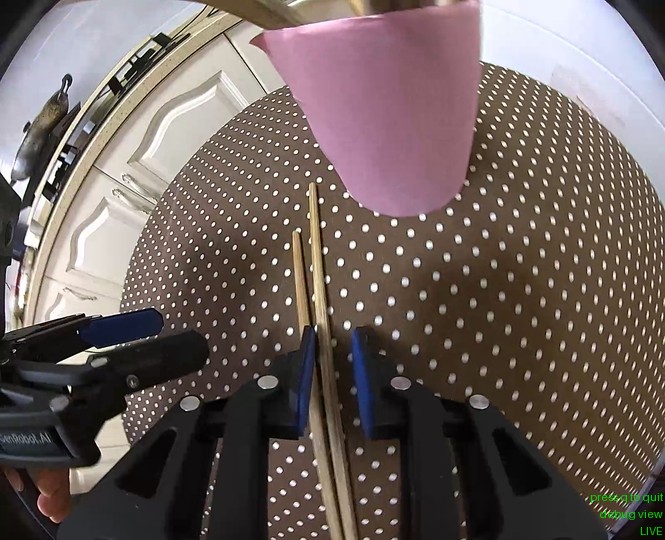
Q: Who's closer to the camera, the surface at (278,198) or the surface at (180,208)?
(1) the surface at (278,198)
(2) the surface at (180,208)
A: (1)
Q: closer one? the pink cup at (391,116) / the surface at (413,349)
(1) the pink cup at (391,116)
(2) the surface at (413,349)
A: (1)
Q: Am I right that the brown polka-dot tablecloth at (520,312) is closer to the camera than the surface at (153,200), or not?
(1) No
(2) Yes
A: (2)
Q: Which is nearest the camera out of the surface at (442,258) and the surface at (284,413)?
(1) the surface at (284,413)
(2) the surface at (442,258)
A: (1)
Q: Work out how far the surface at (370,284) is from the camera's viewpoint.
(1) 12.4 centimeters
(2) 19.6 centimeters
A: (1)
